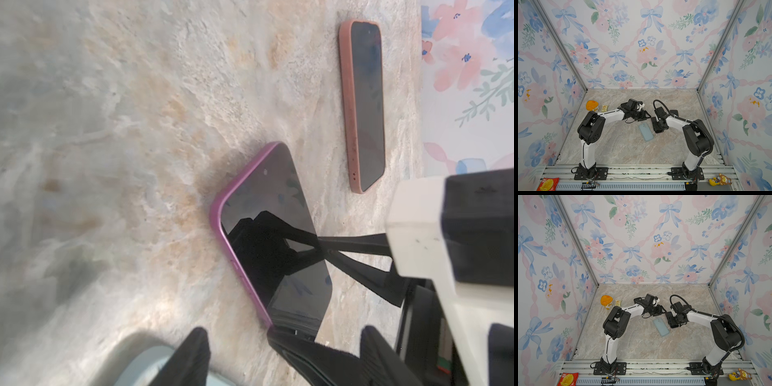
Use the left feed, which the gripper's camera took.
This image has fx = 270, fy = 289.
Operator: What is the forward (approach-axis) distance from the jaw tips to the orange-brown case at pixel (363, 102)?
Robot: 0.202 metres in the pointing direction.
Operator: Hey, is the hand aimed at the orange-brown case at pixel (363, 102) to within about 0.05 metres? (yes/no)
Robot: No.
